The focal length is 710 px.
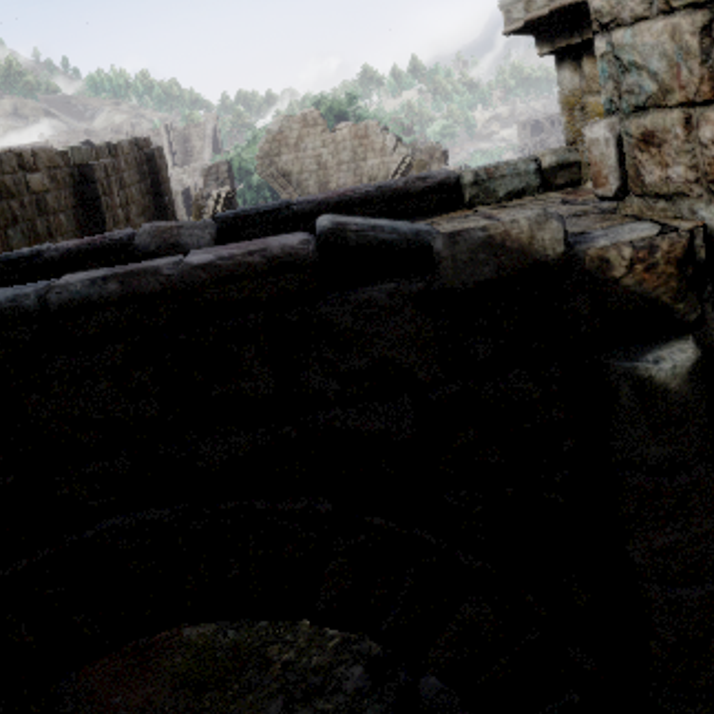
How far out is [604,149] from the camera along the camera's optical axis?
3.46 m

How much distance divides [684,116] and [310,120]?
21.8 metres

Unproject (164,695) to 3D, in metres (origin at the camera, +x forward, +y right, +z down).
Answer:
(8.53, -2.11, 3.54)

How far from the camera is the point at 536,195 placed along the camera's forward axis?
4.71m

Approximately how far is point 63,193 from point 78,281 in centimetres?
1154

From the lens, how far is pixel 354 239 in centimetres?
308

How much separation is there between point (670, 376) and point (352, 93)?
211ft

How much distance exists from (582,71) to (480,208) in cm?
107

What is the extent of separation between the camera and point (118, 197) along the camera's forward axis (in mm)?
15469

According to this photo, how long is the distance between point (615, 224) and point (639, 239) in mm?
316

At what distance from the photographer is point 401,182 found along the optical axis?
15.3 feet

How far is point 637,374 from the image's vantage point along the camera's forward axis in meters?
3.05

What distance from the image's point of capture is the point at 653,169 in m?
3.33

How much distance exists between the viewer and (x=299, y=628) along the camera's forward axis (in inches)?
360

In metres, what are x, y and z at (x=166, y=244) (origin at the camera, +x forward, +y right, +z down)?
(4.51, -1.24, -0.76)

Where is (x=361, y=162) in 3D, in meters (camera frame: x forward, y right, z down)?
(23.93, 0.15, -6.92)

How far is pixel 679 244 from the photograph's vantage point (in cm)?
312

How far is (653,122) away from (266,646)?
7600mm
